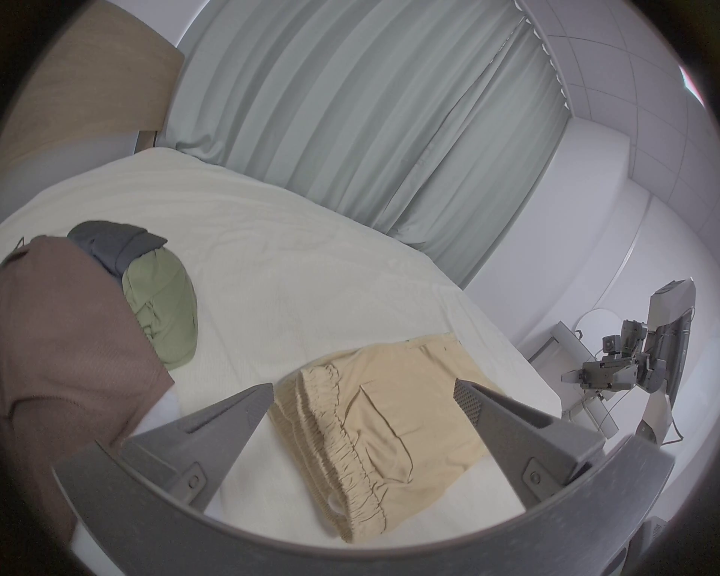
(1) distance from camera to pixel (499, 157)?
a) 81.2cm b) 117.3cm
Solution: b) 117.3cm
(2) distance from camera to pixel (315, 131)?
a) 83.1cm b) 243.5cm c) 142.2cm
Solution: a) 83.1cm
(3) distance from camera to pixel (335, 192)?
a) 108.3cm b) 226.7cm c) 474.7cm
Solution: a) 108.3cm
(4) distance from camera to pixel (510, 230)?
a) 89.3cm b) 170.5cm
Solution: b) 170.5cm
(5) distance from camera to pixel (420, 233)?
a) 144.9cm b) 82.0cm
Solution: a) 144.9cm
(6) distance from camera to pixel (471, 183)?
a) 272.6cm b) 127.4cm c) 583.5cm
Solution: b) 127.4cm
